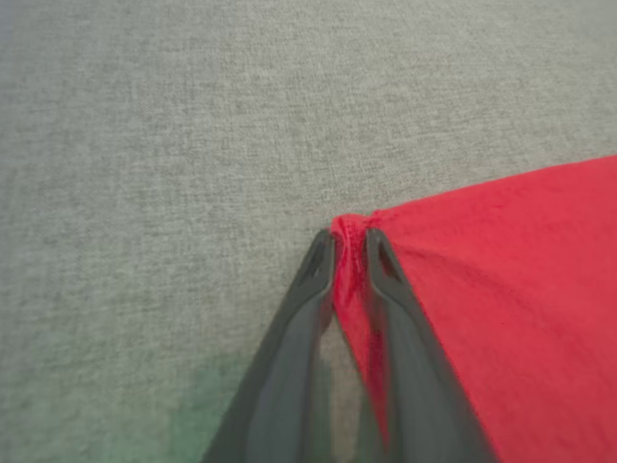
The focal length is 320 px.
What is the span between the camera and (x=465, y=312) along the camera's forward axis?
3.32 inches

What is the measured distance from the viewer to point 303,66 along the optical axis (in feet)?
0.388

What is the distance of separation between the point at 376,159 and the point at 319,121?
0.024m

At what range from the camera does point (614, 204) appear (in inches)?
3.88

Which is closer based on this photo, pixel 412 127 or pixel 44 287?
pixel 44 287

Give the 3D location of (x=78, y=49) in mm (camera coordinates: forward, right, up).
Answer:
(118, -85, 67)

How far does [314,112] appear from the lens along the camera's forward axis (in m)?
0.109

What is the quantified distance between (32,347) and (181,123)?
0.073 m

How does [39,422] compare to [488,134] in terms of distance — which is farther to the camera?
[488,134]

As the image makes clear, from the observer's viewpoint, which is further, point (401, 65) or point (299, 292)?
point (401, 65)

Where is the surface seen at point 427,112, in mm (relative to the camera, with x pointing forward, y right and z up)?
(112, 44, 45)

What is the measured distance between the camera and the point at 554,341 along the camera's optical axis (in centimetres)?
8.1

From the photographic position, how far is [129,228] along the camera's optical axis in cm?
9.1

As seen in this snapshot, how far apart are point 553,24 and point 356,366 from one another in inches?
7.64

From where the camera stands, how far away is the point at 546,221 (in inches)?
3.76

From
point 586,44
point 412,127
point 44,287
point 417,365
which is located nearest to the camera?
point 417,365

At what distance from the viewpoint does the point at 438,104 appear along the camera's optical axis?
0.114 meters

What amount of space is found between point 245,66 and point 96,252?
8.0 cm

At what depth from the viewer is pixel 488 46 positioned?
0.130 m

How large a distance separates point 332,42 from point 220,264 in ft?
0.330

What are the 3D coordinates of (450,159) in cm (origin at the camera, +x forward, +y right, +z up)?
(10.4, 5.0, 2.5)

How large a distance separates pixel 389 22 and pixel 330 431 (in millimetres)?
157

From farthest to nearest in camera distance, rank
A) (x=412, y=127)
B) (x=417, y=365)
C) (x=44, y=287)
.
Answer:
(x=412, y=127) → (x=44, y=287) → (x=417, y=365)
